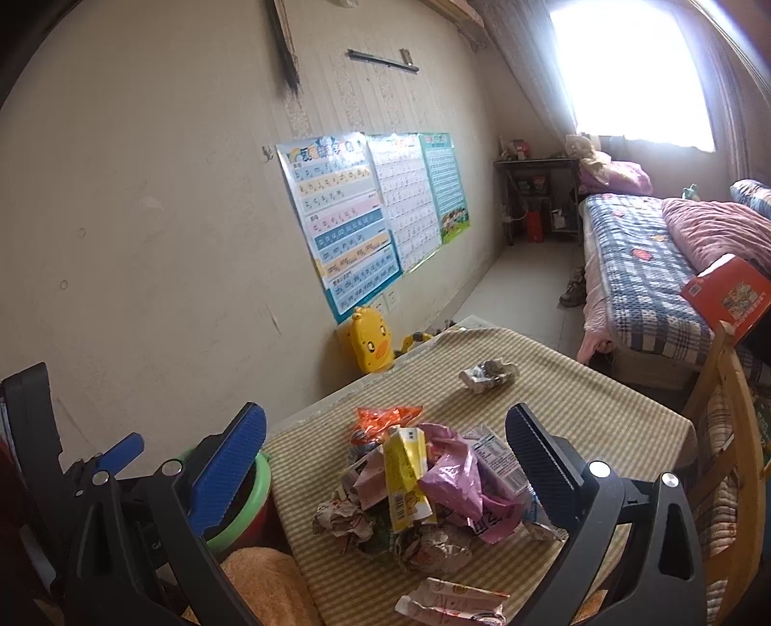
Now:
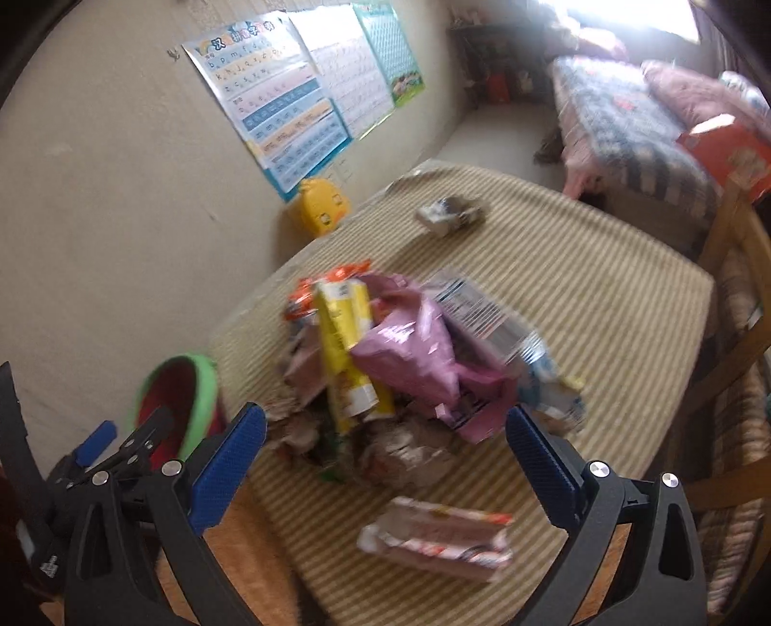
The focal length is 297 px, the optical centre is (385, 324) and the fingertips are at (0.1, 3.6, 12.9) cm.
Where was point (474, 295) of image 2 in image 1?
[500, 447]
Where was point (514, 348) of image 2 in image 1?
[524, 485]
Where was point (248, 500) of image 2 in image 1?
[294, 571]
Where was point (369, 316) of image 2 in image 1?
[426, 454]
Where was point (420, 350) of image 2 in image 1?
[464, 483]
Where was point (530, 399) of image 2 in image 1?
[530, 518]
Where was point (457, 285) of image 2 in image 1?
[488, 439]
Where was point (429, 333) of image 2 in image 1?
[469, 472]
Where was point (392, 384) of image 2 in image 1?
[442, 502]
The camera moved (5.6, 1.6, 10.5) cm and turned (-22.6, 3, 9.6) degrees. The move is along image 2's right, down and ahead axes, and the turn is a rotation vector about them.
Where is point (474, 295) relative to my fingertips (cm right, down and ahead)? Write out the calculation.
Same point in image 1: (500, 447)
Lens distortion: too large to triangulate
Depth ≈ 24.4 cm
Right of the camera ≈ 7.6 cm
Down from the camera ≈ -2.5 cm
Offset = (right, down, depth) − fingertips = (7.6, -2.5, 24.4) − (0.1, 3.6, 12.9) = (7.5, -6.1, 11.5) cm
Between the fingers? no
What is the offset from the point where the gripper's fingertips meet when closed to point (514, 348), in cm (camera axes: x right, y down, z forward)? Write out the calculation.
Same point in image 1: (524, 485)
Lens distortion: too large to triangulate
Depth ≈ 20.5 cm
Right of the camera ≈ 9.6 cm
Down from the camera ≈ 1.8 cm
Offset = (right, down, depth) − fingertips = (9.6, 1.8, 20.5) − (0.1, 3.6, 12.9) = (9.5, -1.8, 7.6) cm
Between the fingers? no
